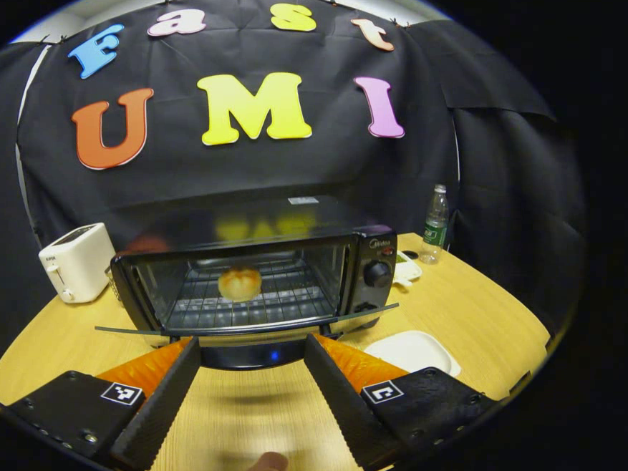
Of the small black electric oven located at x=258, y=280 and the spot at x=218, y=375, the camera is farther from the small black electric oven located at x=258, y=280.
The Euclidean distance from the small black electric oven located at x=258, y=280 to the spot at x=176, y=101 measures 63.4 cm.
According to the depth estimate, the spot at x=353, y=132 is 67.7 cm from the camera.
